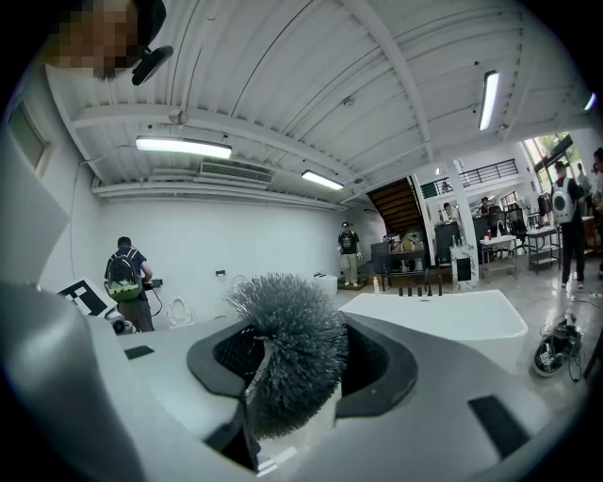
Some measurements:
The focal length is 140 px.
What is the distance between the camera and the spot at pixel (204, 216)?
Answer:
Maybe 2.30 metres.
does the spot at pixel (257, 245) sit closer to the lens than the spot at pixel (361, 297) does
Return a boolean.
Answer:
False
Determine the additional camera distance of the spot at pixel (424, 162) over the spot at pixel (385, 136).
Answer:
The spot at pixel (424, 162) is farther by 0.53 metres.
